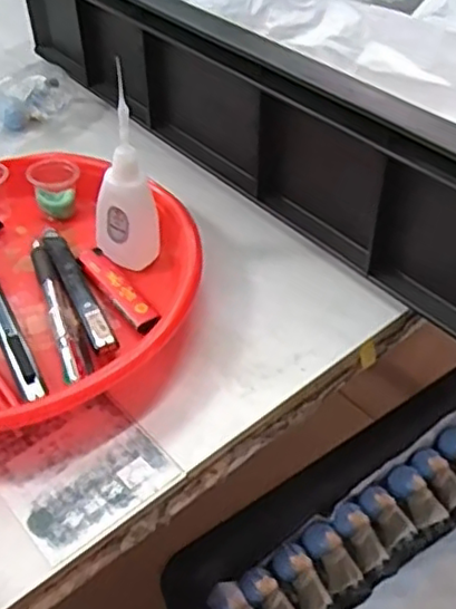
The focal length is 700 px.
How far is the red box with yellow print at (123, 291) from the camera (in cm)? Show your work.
Opposite edges: (82, 251), (151, 326)
Actual span ≈ 6.6 cm
Apparent span = sqrt((151 - 82)^2 + (326 - 251)^2) = 102 px
Depth = focal length * actual span / apparent span = 700 * 6.6 / 102 = 45.3 cm
